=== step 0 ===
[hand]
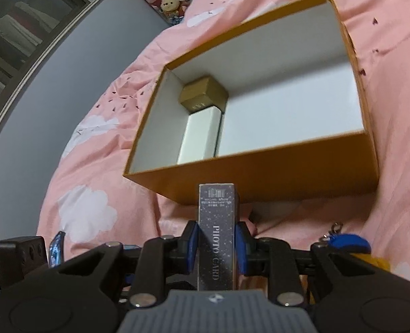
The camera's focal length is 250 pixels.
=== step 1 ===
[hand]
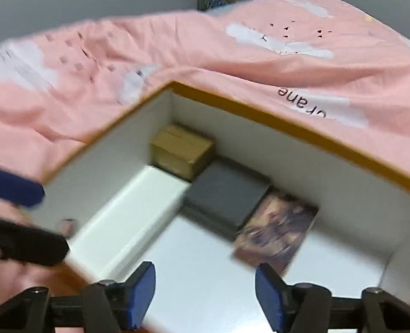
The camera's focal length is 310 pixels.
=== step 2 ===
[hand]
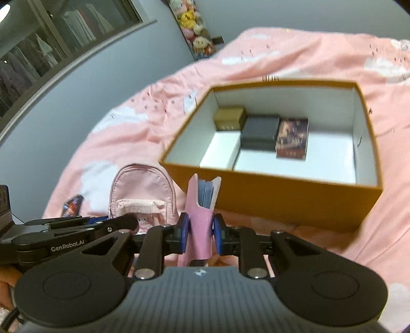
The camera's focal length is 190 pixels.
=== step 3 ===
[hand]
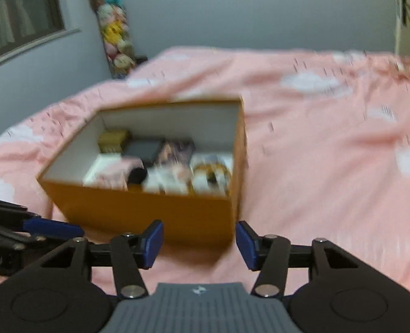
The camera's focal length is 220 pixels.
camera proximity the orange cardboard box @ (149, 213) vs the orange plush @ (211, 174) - the orange cardboard box
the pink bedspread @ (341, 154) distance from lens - 28.5 centimetres
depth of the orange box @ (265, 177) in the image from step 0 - 24.2 centimetres
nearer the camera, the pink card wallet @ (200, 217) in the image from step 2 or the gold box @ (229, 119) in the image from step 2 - the pink card wallet
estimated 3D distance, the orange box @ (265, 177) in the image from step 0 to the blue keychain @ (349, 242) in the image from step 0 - 10.3 centimetres
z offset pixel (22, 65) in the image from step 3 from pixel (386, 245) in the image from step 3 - 93.0 centimetres
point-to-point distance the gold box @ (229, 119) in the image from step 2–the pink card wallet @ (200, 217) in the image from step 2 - 28.3 centimetres
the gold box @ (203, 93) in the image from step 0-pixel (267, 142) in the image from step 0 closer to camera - pixel (267, 142) in the image from step 0
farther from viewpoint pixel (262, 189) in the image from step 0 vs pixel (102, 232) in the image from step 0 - pixel (102, 232) in the image from step 0
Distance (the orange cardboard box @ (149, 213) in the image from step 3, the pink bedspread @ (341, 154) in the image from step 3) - 27.1 centimetres
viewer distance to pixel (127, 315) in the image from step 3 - 4.4 centimetres
